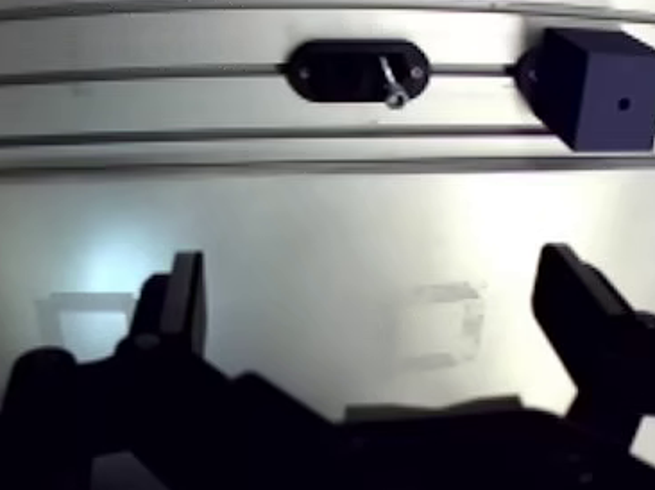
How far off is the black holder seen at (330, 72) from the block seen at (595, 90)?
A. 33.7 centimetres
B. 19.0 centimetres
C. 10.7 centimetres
B
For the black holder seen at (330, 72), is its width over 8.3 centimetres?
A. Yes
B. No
B
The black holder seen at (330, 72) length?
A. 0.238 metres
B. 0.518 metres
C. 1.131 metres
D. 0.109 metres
D
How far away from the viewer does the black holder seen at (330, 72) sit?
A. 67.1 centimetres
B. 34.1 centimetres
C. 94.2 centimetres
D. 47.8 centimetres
D
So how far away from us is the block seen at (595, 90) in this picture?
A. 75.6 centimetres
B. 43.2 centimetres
B
